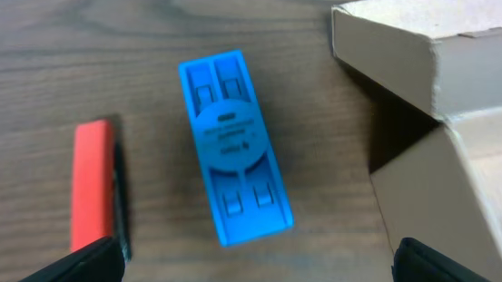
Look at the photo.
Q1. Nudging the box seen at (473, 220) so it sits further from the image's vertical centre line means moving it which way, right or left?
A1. right

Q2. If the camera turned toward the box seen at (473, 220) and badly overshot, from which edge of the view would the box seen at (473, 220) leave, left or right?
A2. left

